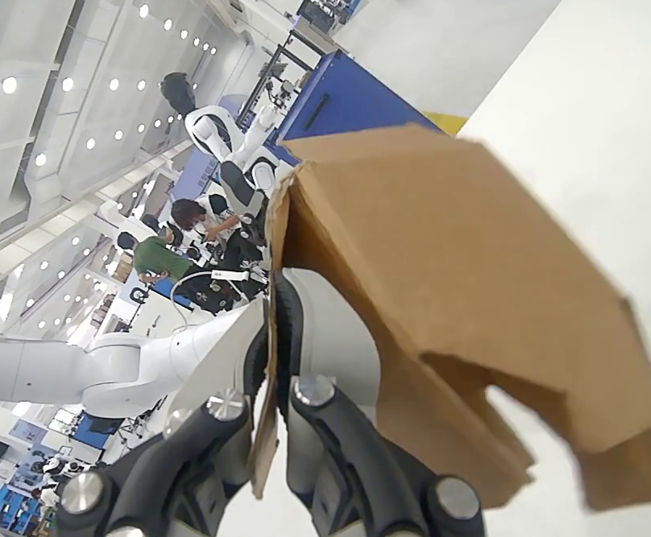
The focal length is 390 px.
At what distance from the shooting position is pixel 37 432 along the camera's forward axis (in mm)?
4170

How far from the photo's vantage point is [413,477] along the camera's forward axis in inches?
2.98

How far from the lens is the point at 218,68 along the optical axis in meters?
6.39

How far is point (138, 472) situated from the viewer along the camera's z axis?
0.07 meters

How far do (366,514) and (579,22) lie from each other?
0.73m

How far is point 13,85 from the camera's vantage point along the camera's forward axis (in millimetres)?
4283

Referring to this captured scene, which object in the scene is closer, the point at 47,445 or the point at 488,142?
the point at 488,142

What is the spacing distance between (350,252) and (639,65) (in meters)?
0.49

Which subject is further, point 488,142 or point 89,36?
point 89,36

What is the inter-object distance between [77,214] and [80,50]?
2.39m

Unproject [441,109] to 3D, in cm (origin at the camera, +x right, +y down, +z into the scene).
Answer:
(71.0, -95.7, 256.3)

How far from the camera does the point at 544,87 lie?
0.57 meters

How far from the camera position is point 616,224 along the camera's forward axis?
0.36m

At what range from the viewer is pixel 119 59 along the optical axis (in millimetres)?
5822

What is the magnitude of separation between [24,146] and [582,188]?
6.51 m

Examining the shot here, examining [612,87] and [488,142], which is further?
[488,142]

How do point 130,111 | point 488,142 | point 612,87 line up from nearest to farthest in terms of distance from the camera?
point 612,87 < point 488,142 < point 130,111

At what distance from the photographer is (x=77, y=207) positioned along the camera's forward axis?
5.93 metres

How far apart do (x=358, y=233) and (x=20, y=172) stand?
694.7cm

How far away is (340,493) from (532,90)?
2.155 ft

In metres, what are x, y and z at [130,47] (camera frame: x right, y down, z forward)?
(-3.024, -3.545, 5.886)

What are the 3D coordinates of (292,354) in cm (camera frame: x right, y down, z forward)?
(-0.7, 2.2, 9.9)

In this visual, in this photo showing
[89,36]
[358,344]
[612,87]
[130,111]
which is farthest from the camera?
[130,111]
